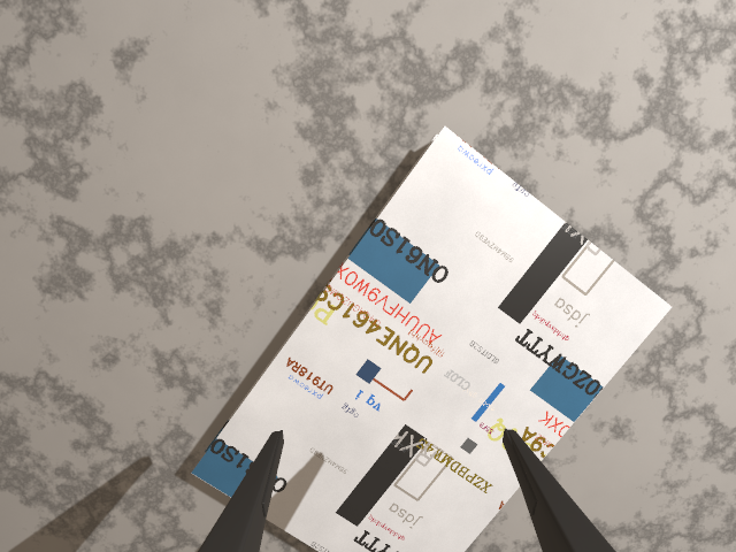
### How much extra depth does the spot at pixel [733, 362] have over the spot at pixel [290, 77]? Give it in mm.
35 mm

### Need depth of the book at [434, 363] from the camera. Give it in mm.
234 mm

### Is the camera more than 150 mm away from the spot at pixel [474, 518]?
yes

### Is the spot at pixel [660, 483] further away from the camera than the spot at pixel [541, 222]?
yes

